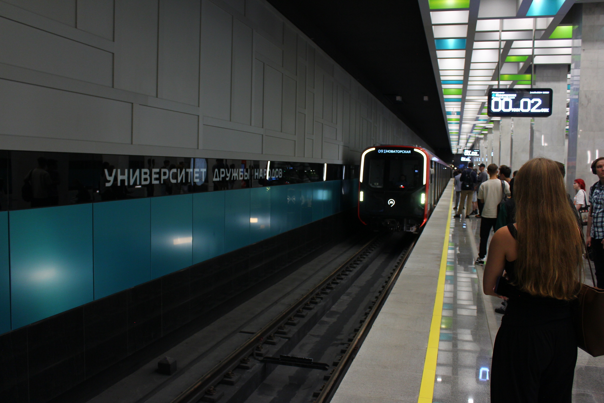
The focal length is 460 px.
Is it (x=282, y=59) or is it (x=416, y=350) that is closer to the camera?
(x=416, y=350)

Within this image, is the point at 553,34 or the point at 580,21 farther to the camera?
the point at 553,34

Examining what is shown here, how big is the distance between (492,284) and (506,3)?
33.3ft

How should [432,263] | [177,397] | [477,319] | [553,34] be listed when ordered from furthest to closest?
[553,34] → [432,263] → [477,319] → [177,397]

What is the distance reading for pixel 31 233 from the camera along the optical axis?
145 inches

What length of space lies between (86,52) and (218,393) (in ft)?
11.4

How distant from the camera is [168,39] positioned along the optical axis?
215 inches

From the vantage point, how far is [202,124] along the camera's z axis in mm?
6227

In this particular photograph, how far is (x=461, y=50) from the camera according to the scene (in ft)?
45.6

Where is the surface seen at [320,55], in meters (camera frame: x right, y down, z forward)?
(0.46, -3.70, 11.65)

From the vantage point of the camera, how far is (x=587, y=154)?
9.79 metres

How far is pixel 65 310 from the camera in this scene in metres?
4.02

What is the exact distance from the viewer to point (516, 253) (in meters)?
2.18

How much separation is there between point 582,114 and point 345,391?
29.8 feet

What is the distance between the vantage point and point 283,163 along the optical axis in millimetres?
9391

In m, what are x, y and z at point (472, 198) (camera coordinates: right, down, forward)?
(6.55, -0.10, 17.67)

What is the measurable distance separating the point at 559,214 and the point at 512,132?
19286 millimetres

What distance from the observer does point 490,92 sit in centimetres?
1123

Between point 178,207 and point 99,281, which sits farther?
point 178,207

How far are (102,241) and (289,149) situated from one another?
18.9 feet

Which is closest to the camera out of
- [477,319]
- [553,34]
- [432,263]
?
[477,319]

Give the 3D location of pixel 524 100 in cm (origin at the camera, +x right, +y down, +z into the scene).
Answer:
(533, -241, 1100)

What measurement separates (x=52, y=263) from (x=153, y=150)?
70.3 inches
